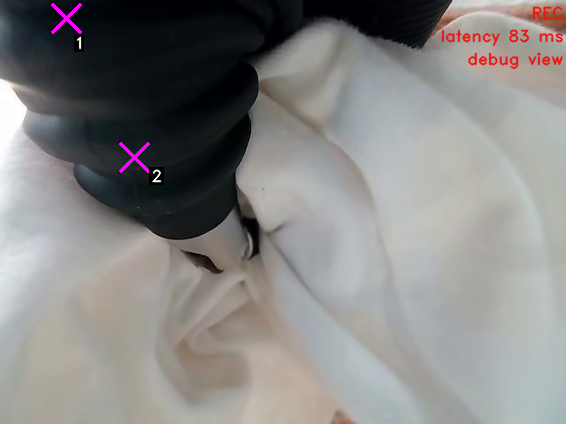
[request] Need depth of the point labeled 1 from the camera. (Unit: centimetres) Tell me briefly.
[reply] The point labeled 1 is at a depth of 5 cm.
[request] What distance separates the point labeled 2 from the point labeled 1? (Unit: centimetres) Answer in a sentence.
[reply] Between the point labeled 2 and the point labeled 1, the distance is 3 cm.
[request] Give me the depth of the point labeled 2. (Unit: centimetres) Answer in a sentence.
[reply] The photo places the point labeled 2 at a depth of 7 cm.
